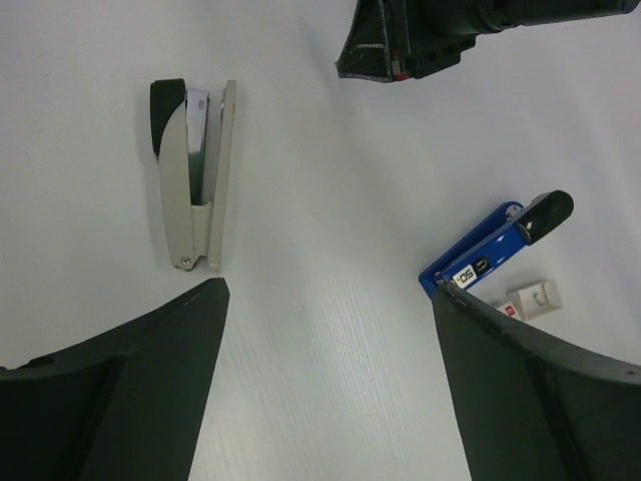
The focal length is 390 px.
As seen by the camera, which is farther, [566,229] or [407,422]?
[566,229]

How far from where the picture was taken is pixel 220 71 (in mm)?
335

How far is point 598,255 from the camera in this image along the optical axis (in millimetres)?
443

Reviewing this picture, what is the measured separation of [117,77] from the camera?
305mm

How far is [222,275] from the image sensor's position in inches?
11.86

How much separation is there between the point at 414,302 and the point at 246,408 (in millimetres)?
167

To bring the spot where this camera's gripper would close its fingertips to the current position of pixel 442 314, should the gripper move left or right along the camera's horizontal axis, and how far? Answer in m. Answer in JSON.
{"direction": "right", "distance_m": 0.040}

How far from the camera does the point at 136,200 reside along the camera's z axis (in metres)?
0.291

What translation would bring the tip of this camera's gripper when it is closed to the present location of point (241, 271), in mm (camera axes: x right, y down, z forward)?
(-66, 4, 157)

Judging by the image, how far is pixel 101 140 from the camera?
29.2 centimetres

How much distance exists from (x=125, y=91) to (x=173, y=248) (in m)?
0.137

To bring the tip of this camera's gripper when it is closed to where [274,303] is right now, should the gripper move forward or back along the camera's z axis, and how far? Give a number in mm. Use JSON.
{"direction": "forward", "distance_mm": 161}

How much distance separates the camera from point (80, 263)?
271 millimetres

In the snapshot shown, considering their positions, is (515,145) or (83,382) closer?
(83,382)

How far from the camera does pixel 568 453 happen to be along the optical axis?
0.066m

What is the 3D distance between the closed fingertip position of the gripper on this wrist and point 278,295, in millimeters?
170

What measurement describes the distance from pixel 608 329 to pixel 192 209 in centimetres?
44.7

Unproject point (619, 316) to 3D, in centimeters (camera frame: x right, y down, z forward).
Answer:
(33.0, 8.4, 43.4)

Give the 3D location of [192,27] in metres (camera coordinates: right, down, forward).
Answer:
(-0.115, -0.184, 0.334)

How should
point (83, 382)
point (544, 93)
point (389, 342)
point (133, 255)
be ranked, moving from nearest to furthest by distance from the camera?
1. point (83, 382)
2. point (133, 255)
3. point (389, 342)
4. point (544, 93)

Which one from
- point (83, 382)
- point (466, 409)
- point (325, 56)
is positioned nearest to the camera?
point (83, 382)

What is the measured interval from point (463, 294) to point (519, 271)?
31.4cm

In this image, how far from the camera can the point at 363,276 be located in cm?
34.0

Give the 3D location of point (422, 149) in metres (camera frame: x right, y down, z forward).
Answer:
(0.096, -0.091, 0.389)

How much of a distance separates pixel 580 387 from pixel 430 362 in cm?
30.1

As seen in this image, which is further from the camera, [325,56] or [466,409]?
[325,56]

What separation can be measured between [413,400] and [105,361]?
30.5 centimetres
